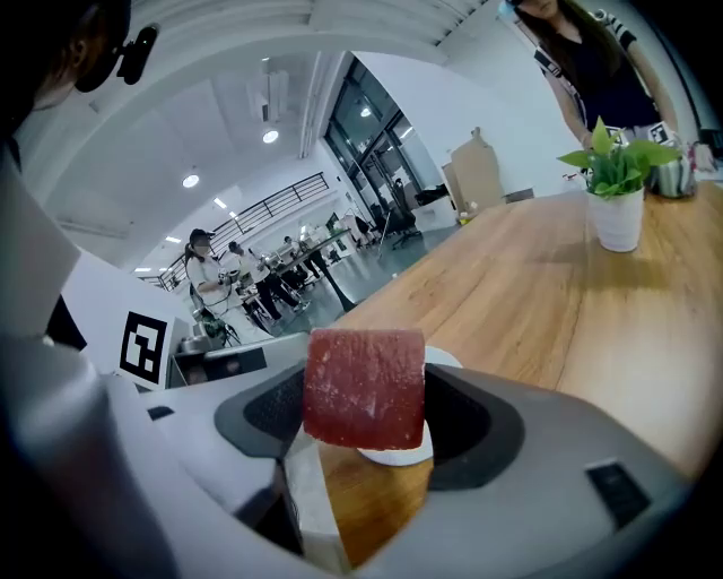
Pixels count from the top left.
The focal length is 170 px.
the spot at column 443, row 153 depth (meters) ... 2.41
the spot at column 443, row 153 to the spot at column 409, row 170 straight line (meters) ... 1.23
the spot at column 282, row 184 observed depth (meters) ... 5.10
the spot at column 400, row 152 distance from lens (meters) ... 3.40
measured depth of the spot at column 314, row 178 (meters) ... 5.29
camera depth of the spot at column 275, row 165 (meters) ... 4.85
